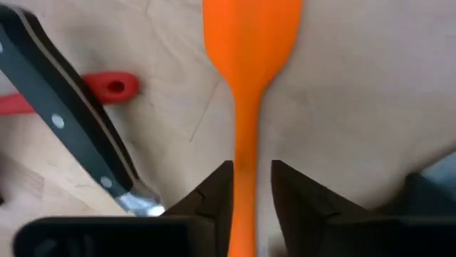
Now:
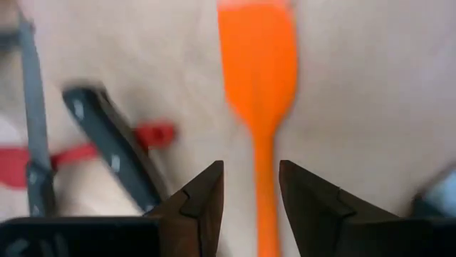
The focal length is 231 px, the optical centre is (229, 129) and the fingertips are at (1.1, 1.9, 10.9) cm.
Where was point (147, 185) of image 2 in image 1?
[107, 155]
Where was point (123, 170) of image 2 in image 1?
[70, 134]
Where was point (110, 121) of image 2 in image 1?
[48, 60]
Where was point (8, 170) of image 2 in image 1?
out of view
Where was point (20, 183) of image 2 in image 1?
out of view
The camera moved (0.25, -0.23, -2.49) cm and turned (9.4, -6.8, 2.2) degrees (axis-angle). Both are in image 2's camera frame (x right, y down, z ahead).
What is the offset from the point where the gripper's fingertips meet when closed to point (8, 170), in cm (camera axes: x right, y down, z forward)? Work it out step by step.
In image 1: out of view, so can't triangulate
Estimated depth ≈ 20.3 cm
Right of the camera ≈ -19.6 cm
Down from the camera ≈ 3.6 cm
Offset = (right, down, depth) - fingertips = (-19.6, 3.6, 20.3) - (1.1, 1.9, 10.9) = (-20.7, 1.7, 9.4) cm
If I closed now, would that point be between the fingertips? no
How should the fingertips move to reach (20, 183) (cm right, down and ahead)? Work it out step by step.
In image 1: out of view, so can't triangulate
Estimated depth ≈ 20.5 cm
Right of the camera ≈ -18.8 cm
Down from the camera ≈ 4.9 cm
Offset = (right, down, depth) - fingertips = (-18.8, 4.9, 20.5) - (1.1, 1.9, 10.9) = (-19.9, 3.0, 9.6) cm
If I closed now, would that point be between the fingertips? no
